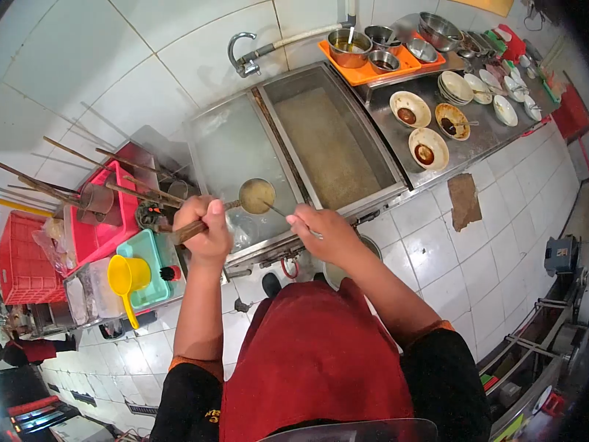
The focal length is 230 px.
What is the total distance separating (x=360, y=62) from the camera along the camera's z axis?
1.997 ft

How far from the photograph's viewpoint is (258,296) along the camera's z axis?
4.856 feet

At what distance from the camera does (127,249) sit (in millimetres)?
720

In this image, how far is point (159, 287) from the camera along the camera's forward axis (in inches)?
26.96

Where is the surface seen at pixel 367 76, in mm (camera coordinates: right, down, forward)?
(262, -493, 638)

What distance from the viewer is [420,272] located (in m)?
1.438

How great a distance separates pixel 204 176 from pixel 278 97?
0.448 m

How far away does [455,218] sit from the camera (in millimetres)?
1460

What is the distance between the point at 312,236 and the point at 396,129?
590 millimetres

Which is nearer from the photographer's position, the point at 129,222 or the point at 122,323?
the point at 129,222

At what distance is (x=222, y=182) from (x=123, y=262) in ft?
1.439

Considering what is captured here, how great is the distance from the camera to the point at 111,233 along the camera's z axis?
0.736 m

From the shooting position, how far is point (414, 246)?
1.475 meters

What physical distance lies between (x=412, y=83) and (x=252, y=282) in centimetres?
150.0

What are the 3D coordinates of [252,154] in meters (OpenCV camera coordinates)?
(-0.140, -0.229, 0.745)

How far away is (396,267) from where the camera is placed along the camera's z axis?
4.971 ft

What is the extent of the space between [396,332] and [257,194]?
515 millimetres

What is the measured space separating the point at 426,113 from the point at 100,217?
133.5 cm

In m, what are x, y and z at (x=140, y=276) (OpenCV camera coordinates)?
(-0.517, 0.190, 0.623)
